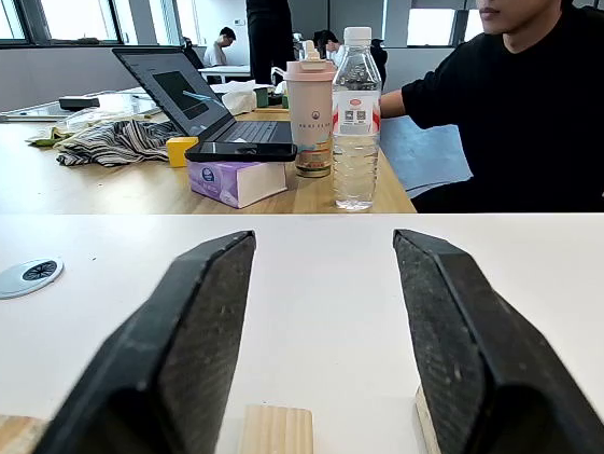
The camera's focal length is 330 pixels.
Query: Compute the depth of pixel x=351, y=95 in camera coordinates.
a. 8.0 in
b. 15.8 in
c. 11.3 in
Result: b. 15.8 in
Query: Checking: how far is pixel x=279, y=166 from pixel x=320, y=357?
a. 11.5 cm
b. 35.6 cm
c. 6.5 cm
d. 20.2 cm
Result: b. 35.6 cm
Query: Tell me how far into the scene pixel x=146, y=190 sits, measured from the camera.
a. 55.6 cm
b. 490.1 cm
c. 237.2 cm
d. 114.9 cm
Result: a. 55.6 cm
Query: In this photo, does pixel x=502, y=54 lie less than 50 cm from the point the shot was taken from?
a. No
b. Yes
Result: a. No
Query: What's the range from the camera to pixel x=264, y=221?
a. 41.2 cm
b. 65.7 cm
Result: a. 41.2 cm
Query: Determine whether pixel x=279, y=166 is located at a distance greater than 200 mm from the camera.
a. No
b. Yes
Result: b. Yes
